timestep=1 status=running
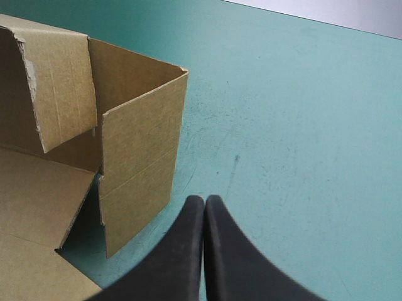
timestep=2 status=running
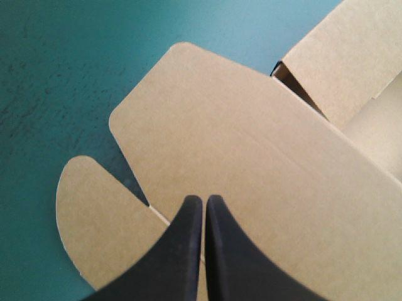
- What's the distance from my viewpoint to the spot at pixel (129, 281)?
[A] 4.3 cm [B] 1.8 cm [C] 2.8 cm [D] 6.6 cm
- D
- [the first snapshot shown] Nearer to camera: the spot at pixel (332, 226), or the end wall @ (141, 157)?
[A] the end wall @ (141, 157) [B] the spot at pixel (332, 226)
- A
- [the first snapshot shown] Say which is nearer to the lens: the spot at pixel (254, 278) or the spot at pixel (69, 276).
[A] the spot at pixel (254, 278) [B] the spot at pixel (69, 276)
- A
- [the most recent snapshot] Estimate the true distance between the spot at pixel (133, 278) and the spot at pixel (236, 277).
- 2.2 cm.
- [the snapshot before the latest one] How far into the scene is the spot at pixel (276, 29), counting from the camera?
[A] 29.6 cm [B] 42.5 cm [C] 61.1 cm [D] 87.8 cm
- C
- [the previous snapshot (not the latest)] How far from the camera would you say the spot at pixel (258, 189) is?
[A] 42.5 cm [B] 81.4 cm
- A
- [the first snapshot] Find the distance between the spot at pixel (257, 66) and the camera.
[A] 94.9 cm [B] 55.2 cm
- B
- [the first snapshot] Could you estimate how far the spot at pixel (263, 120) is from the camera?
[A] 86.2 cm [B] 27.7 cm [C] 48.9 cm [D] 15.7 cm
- C
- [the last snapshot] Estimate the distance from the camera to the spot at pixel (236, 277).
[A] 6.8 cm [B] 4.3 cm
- A
